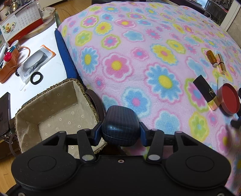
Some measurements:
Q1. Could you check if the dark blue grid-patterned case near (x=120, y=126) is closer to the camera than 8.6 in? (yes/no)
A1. yes

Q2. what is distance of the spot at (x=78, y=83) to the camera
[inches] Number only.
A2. 10.1

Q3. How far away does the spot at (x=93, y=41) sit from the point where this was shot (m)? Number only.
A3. 0.267

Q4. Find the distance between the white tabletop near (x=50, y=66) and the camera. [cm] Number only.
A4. 32.4

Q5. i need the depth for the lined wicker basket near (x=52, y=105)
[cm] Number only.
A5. 27.9

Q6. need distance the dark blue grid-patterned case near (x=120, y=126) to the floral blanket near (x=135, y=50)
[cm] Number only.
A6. 18.1

